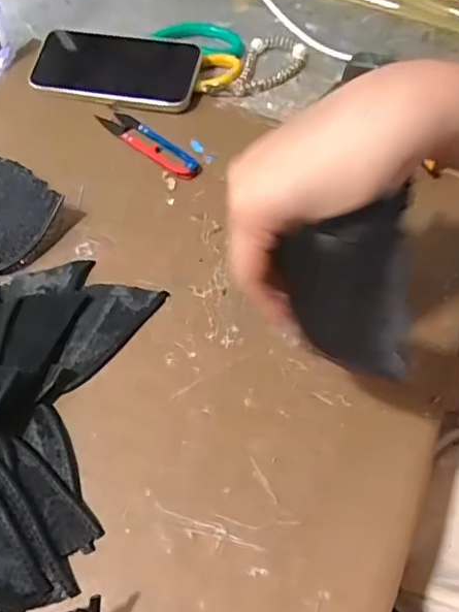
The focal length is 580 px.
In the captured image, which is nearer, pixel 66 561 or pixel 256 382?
pixel 66 561

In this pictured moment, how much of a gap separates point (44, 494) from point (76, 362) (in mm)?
93

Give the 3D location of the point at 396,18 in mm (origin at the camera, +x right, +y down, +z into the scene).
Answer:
(173, -300, 637)

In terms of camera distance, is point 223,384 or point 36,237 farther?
point 36,237

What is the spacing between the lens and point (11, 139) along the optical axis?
0.515 m

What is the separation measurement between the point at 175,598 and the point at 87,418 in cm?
12.2

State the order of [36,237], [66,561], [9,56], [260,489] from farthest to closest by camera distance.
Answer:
[9,56] > [36,237] > [260,489] > [66,561]

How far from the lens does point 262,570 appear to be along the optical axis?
32.2 cm

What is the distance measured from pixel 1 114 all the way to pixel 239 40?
247 millimetres

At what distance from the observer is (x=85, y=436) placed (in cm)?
36.0

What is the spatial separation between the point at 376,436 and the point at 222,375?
0.347ft

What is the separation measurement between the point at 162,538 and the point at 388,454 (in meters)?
0.148

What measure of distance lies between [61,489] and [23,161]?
297 mm

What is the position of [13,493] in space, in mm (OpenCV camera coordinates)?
(-123, 107, 315)

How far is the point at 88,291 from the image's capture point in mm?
420

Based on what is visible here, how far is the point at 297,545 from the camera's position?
33.1cm

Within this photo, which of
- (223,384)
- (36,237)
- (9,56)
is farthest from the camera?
(9,56)

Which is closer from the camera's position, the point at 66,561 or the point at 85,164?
the point at 66,561

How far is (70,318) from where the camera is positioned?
0.401 meters

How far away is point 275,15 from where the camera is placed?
63.0cm

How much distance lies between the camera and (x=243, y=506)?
34.3 centimetres

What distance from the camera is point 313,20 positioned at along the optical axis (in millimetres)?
630

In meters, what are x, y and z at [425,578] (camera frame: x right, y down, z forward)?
(0.148, 0.207, 0.443)
